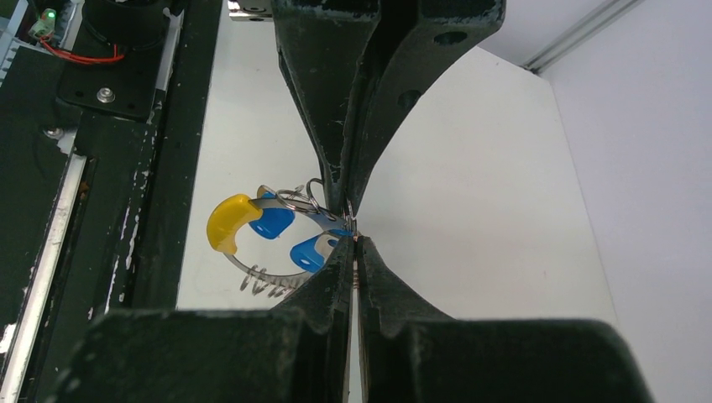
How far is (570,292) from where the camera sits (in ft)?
1.940

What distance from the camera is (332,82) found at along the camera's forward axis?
0.339 ft

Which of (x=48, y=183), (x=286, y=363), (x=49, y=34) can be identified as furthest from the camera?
(x=49, y=34)

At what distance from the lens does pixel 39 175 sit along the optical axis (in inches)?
11.39

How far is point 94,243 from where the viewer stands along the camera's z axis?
29.4 centimetres

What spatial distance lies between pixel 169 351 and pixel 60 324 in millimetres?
323

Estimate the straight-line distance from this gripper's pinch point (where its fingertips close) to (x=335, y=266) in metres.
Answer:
0.045

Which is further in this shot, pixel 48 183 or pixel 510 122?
pixel 510 122

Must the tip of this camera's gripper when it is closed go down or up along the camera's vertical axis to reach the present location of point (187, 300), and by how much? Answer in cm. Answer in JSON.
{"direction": "down", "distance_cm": 6.9}

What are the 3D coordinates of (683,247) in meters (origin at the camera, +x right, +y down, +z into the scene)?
(0.511, 0.072, 0.563)

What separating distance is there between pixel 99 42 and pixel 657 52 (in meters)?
0.841

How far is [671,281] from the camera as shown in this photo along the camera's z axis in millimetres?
571

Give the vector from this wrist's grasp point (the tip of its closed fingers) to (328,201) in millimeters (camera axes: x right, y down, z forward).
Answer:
(-12, -17, 11)

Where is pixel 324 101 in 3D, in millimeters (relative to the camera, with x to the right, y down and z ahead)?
(-11, -31, 110)

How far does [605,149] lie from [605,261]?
21.3 cm

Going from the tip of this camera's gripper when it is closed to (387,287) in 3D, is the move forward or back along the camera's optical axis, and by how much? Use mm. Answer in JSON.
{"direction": "back", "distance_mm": 58}

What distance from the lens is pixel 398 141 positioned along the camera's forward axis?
0.515 m

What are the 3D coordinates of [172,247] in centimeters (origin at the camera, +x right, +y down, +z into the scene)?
(-17.1, 4.2, 32.9)

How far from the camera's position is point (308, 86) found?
0.342 ft

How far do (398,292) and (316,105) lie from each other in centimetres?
6.1

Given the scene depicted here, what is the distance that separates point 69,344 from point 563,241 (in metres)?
0.683

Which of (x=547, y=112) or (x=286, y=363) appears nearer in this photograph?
(x=286, y=363)

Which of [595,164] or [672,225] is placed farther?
[595,164]

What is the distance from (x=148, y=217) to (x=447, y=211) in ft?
1.214

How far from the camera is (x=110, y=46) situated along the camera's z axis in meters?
0.347

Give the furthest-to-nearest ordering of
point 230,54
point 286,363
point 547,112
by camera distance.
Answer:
1. point 547,112
2. point 230,54
3. point 286,363

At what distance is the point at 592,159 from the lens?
710 mm
